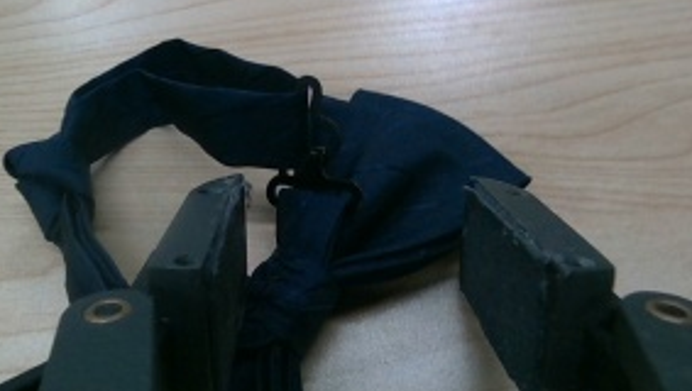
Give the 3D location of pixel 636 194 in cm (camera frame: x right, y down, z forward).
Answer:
(6.6, 0.0, 12.4)

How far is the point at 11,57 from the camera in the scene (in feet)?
0.562

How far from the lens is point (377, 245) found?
101 millimetres

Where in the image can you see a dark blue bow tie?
(409, 150)

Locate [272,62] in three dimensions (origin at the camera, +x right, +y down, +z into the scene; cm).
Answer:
(-2.2, -4.0, 15.7)

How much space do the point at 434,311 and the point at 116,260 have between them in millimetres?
72

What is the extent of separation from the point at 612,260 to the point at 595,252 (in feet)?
0.172

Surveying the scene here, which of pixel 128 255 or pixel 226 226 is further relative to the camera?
pixel 128 255

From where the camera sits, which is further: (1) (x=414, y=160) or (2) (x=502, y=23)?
(2) (x=502, y=23)

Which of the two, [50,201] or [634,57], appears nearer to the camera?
[50,201]

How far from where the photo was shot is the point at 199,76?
12.8cm

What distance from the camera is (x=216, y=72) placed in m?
0.127

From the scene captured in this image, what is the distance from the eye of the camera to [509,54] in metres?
0.149

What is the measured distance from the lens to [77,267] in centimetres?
10.0

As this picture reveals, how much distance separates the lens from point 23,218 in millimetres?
137

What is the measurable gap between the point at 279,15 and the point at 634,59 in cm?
10.2

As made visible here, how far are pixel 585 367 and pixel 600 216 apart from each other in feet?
0.193

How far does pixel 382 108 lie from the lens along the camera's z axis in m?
0.121
